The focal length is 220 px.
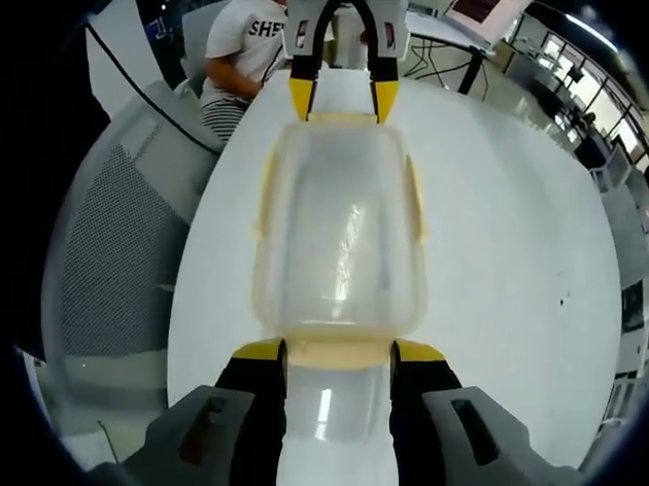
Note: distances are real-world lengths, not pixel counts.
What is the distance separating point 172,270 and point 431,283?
33.6 centimetres

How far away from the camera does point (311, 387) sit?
0.186m

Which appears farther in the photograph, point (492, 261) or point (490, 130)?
point (490, 130)

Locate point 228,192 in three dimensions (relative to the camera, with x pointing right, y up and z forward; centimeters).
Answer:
(-13.1, 6.9, 27.2)

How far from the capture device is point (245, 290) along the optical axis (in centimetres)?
22.4

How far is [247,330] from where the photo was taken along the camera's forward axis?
209mm

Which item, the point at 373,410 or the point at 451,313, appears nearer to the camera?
the point at 373,410

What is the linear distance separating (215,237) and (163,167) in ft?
0.446

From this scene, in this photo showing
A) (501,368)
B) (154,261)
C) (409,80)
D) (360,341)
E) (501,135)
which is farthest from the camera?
(409,80)

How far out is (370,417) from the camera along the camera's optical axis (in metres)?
0.170

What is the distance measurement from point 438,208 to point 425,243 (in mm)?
56

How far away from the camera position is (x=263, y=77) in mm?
551

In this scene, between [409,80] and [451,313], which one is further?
[409,80]

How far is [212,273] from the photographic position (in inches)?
9.15

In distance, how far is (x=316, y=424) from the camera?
0.170 m

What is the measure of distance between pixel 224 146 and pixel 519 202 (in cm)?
51.0

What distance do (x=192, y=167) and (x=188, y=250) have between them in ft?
0.427

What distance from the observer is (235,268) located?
0.234 m

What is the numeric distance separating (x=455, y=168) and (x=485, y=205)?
7.3 cm

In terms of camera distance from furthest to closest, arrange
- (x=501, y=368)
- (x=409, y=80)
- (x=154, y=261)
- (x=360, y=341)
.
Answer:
(x=409, y=80)
(x=154, y=261)
(x=501, y=368)
(x=360, y=341)

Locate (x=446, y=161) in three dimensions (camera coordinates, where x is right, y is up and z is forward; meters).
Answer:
(0.186, 0.127, 0.281)

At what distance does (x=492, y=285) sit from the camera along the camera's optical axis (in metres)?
0.213

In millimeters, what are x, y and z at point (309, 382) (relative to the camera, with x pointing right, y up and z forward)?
(-16, -140, 188)
